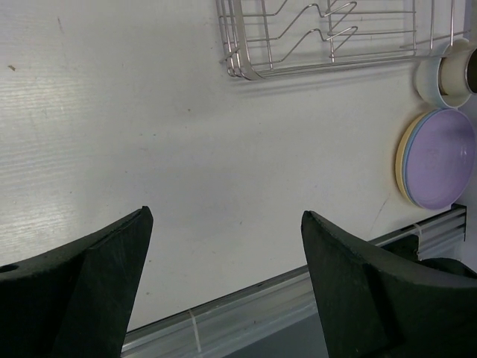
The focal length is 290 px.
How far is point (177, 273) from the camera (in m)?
0.41
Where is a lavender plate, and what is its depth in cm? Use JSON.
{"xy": [440, 163], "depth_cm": 59.1}
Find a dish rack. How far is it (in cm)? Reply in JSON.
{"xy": [272, 37], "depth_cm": 41.0}
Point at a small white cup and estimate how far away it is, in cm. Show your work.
Position in the image: (459, 66)
Edges: (458, 44), (458, 95)
Apparent span = 95 - 44 = 51 px
Real span ~ 8.3 cm
Distance = focal length * real span / apparent span = 290 * 8.3 / 51 = 47.2 cm
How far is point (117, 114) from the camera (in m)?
0.34
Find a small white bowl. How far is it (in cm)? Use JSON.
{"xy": [426, 80], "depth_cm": 50.3}
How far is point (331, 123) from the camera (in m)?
0.48
